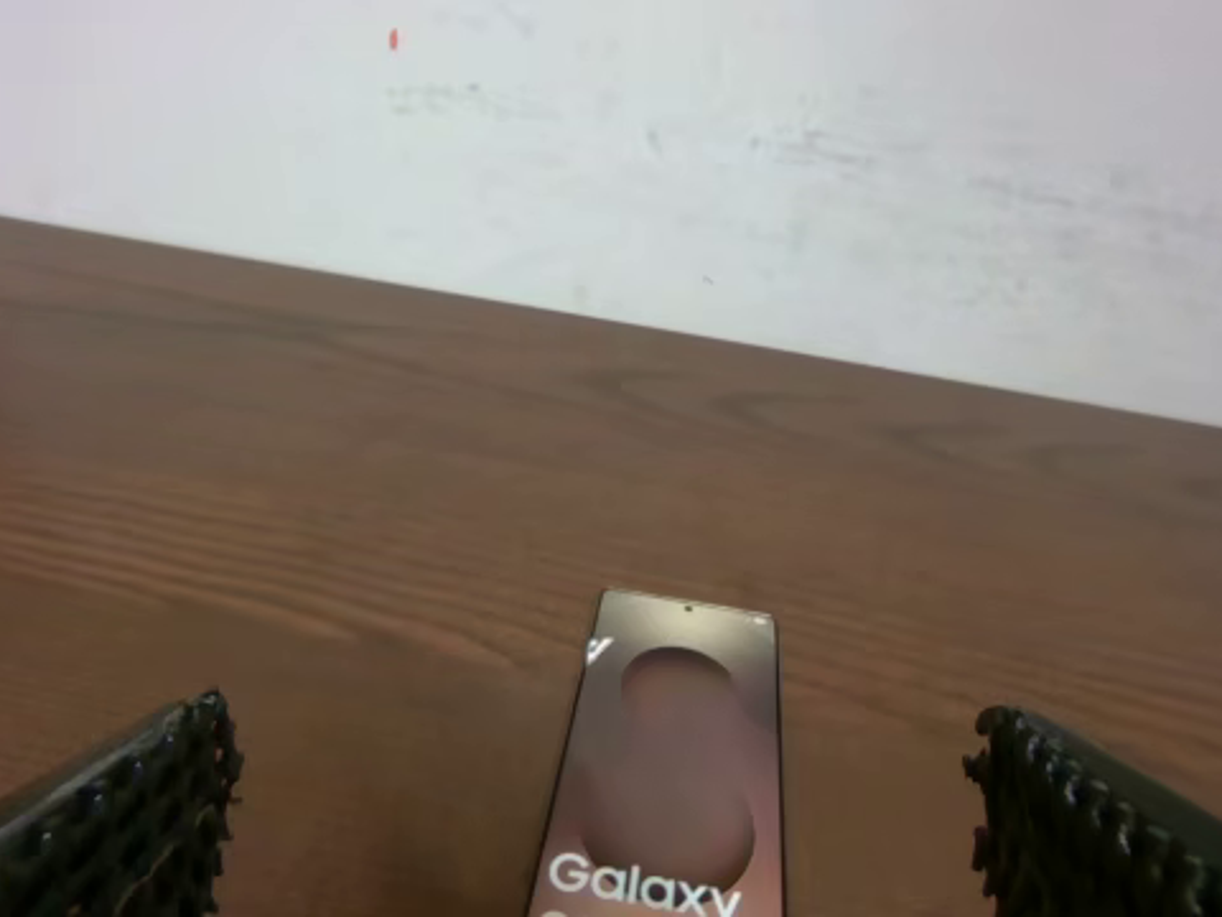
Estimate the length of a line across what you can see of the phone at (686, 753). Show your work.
Real span ≈ 7.8 cm
Opposite edges: (563, 753), (780, 753)
Apparent span = 780 − 563 = 217 px
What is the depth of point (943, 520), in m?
0.455
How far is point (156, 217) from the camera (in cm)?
59.1
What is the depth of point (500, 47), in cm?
51.8
